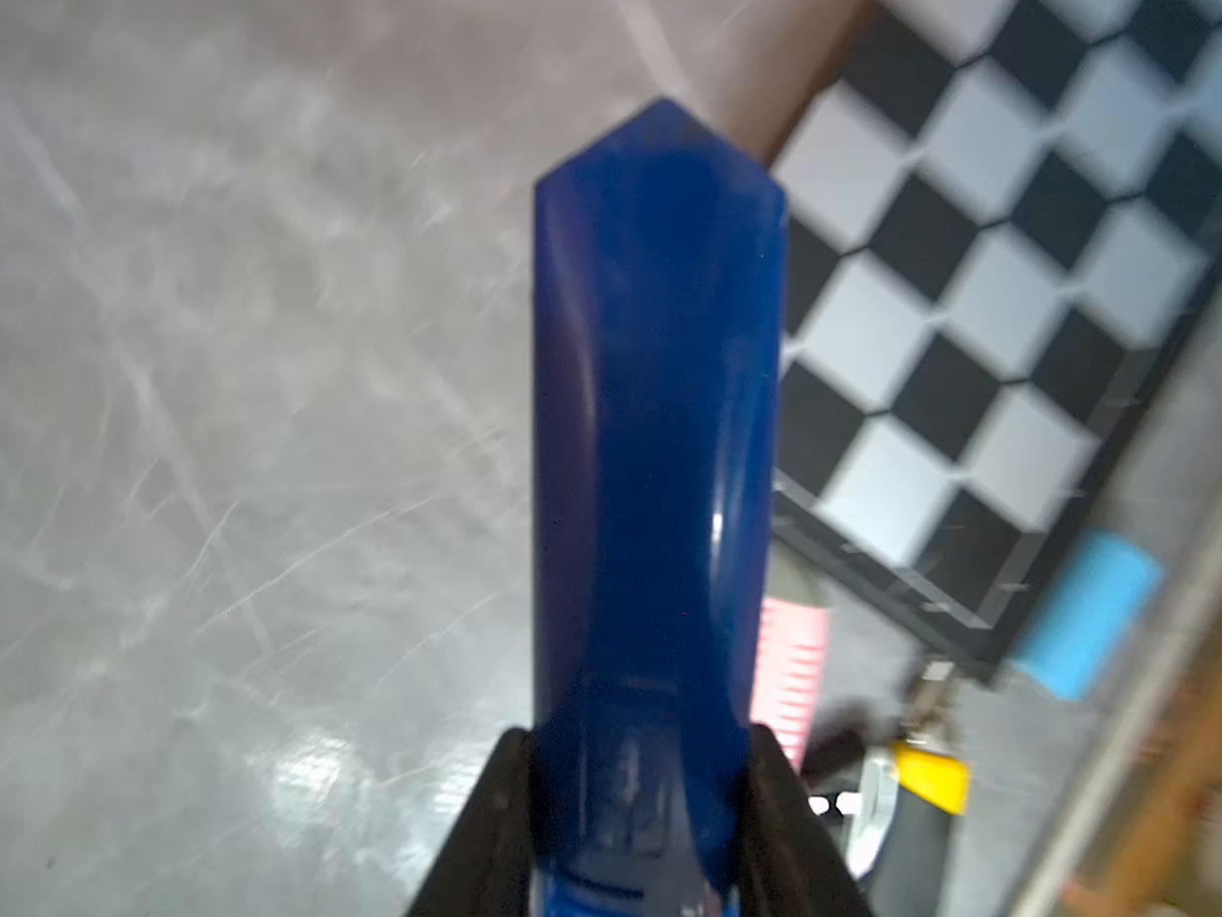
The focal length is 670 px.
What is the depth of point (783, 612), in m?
0.243
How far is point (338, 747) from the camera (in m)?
0.237
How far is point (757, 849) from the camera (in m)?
0.079
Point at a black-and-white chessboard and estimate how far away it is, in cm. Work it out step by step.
Location: (1028, 167)
Endpoints: (843, 63), (1218, 277)
Apparent size = √((1218 - 843)² + (277 - 63)²) = 432 px
Real size ≈ 15.8 cm
Distance = focal length · real size / apparent size = 670 · 15.8 / 432 = 24.5 cm
